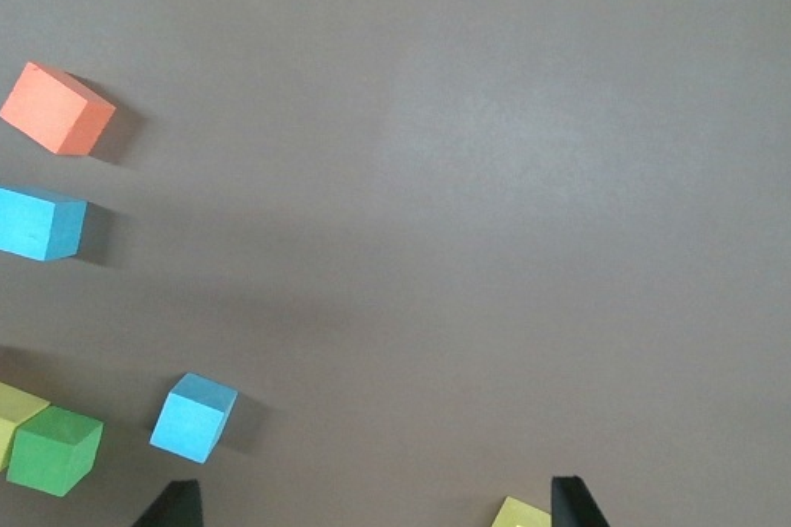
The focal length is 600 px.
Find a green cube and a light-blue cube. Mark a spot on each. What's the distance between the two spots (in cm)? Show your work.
Green cube: at (54, 449), depth ≈ 59.6 cm
Light-blue cube: at (31, 222), depth ≈ 56.0 cm
Offset in the image plane ≈ 22.7 cm
Depth offset = 59.6 − 56.0 = 3.6 cm
Straight-line distance = √(offset in the image plane² + depth offset²) = √(22.7² + 3.6²) = 23.0 cm
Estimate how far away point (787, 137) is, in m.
0.624
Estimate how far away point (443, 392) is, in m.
0.661
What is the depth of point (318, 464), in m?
0.672
